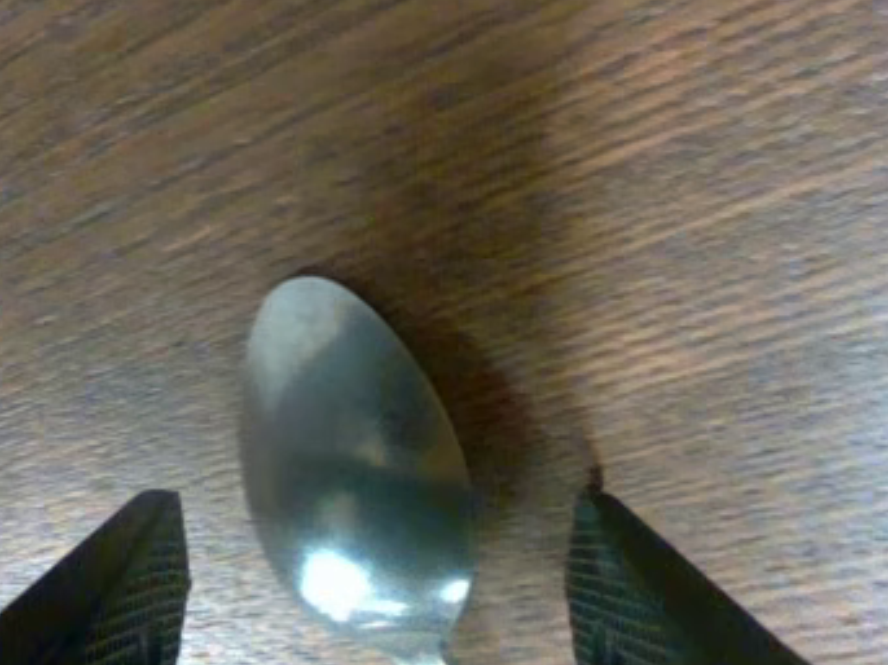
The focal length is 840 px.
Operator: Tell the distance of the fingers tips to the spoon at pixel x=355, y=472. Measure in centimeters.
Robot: 0.7 cm.
